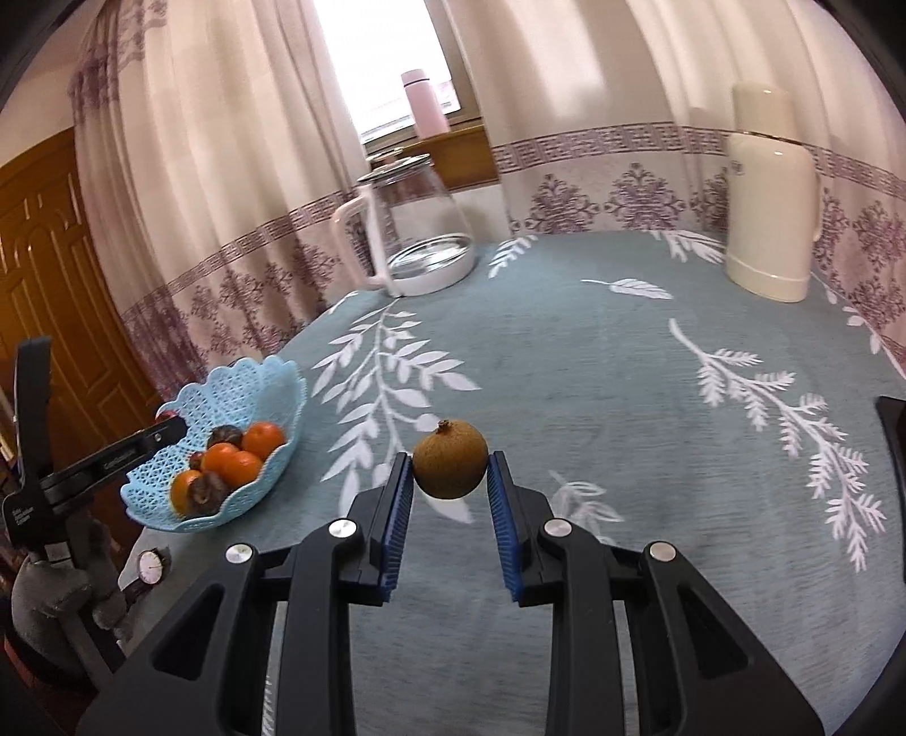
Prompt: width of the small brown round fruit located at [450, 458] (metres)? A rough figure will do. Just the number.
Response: 0.03

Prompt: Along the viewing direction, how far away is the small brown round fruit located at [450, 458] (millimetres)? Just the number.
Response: 113

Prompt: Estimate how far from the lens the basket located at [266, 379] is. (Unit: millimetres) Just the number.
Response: 334

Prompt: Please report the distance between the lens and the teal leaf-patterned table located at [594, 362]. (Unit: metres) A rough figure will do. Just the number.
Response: 0.27

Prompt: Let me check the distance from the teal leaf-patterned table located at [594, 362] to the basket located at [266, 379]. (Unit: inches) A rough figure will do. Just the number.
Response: 13

